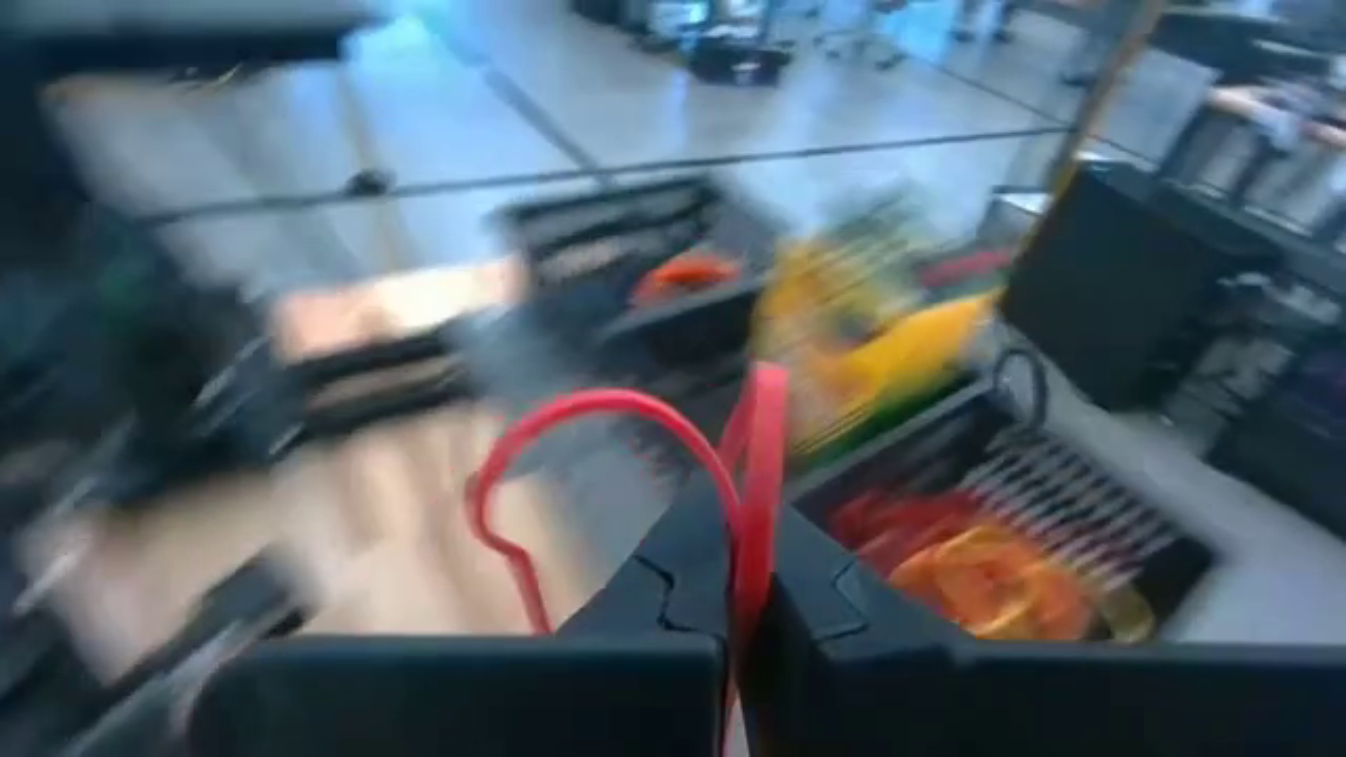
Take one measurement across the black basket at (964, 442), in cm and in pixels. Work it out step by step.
True size ≈ 13.7 cm
Edge pixels: (866, 444), (1207, 545)
Size in the image = √((1207 - 866)² + (545 - 444)²) = 356 px
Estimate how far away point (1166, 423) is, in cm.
212.1
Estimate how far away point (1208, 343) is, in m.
2.025
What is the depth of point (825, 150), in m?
3.512
